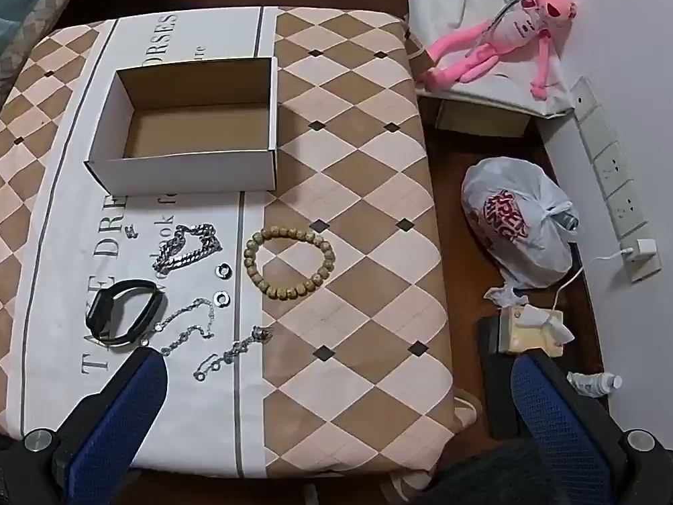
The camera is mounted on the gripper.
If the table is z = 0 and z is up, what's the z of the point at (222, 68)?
Approximately 57 mm.
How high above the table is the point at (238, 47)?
Approximately 0 mm.
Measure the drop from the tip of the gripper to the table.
Approximately 228 mm.
